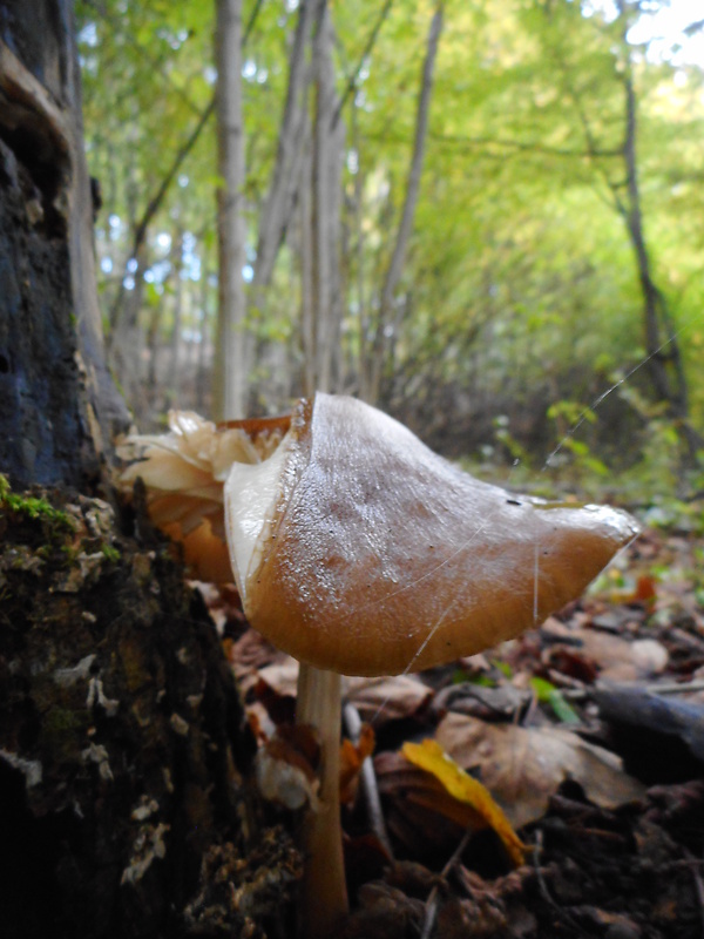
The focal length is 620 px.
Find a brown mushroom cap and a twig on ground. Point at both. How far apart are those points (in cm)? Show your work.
Brown mushroom cap: pixel (398, 548), depth ≈ 11.2 cm
Twig on ground: pixel (369, 781), depth ≈ 17.7 cm
Offset in the image plane ≈ 7.4 cm
Depth offset = 17.7 - 11.2 = 6.5 cm
Straight-line distance = √(offset in the image plane² + depth offset²) = √(7.4² + 6.5²) = 9.8 cm
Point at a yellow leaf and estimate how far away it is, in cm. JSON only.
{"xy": [465, 791], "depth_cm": 15.9}
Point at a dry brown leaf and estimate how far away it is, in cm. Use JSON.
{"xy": [534, 765], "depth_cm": 18.1}
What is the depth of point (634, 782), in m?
0.18
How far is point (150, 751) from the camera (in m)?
0.13
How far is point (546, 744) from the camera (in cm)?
18.9
